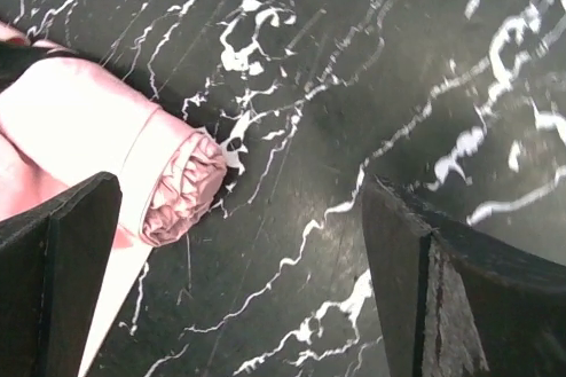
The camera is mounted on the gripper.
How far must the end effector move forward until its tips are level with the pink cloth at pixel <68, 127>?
Approx. 6.8 centimeters
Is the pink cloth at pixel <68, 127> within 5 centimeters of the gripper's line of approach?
No
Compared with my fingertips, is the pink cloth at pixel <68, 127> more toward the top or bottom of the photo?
Top
